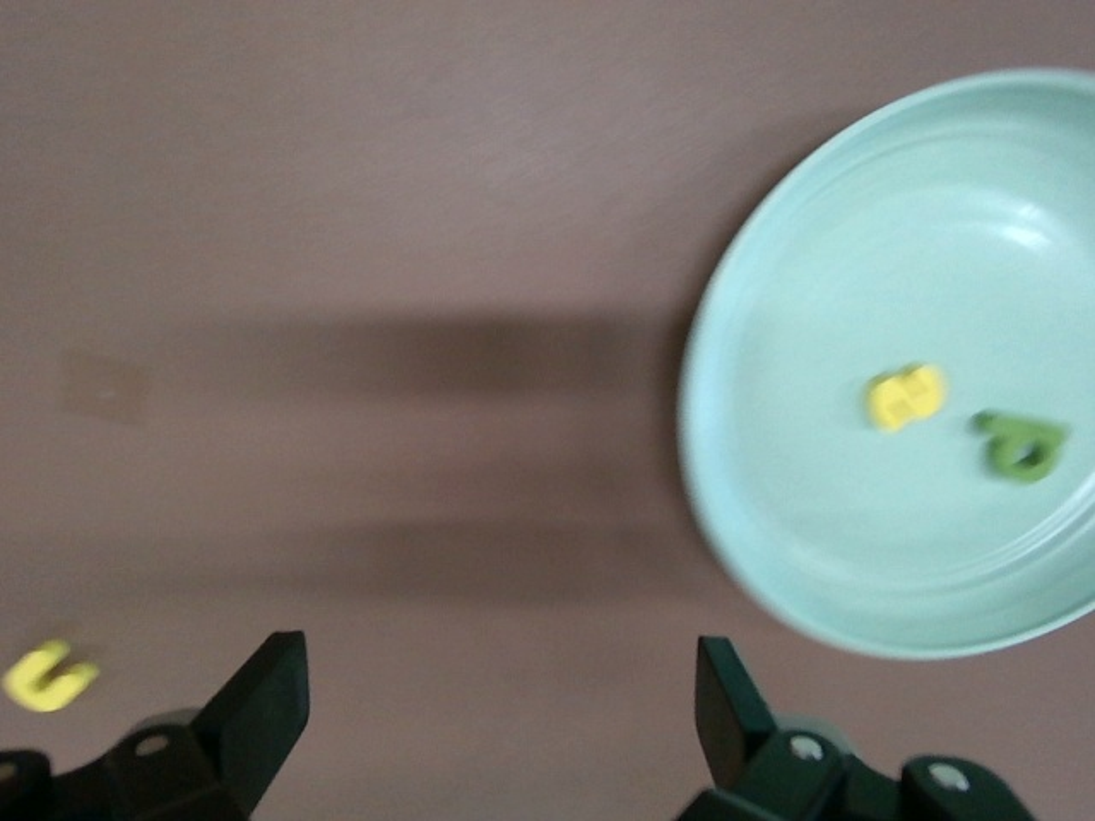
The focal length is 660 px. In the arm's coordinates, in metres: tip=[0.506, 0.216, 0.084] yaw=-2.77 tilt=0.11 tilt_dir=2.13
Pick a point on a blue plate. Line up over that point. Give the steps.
Blue plate: at (929, 238)
Where the gripper would land: (515, 517)
Offset right in the image ≈ 0.146 m
Offset up in the image ≈ 0.101 m
Image right, in the arm's axes = (cos(yaw), sin(yaw)) = (cos(-2.77), sin(-2.77)) = (-0.932, -0.363)
Image up, in the arm's axes = (-sin(yaw), cos(yaw)) = (0.363, -0.932)
Move = offset right × image right + offset up × image up = 0.146 × (-0.932, -0.363) + 0.101 × (0.363, -0.932) = (-0.099, -0.147) m
New position = tip + move = (0.506, 0.216) + (-0.099, -0.147) = (0.407, 0.069) m
Distance to move = √((-0.099)² + (-0.147)²) = 0.177 m
Lined up before moving (within 0.02 m)? 0.177 ≥ 0.02, so no
